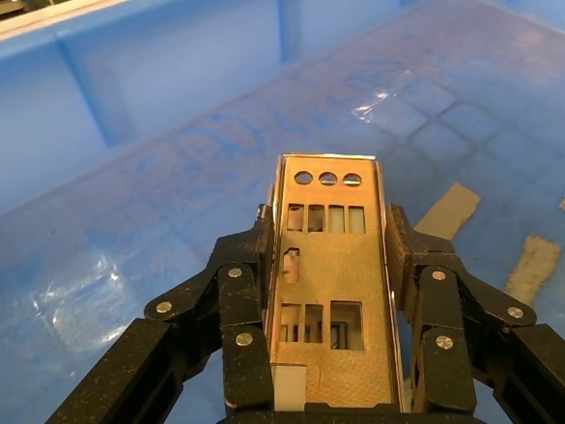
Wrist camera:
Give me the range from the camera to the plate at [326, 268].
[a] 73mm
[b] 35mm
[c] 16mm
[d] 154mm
[d]

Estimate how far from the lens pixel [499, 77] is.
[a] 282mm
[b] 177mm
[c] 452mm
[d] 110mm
[a]

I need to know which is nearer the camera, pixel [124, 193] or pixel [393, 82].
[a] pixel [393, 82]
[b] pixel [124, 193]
[b]

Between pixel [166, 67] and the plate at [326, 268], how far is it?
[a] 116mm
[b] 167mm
[b]

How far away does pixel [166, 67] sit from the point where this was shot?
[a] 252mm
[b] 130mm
[a]

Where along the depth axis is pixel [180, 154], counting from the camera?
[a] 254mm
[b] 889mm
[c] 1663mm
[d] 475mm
[a]

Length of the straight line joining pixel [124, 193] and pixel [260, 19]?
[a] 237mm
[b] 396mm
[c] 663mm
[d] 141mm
[d]

